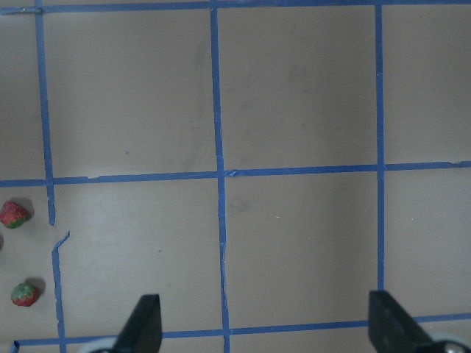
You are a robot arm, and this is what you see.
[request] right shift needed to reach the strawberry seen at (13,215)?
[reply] no
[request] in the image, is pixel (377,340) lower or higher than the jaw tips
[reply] lower
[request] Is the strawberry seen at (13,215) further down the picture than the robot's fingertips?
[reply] no
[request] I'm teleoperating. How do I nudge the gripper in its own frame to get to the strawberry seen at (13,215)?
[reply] left: 32.6 centimeters / down: 2.7 centimeters / forward: 30.9 centimeters
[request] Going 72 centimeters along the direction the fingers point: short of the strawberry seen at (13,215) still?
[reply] no
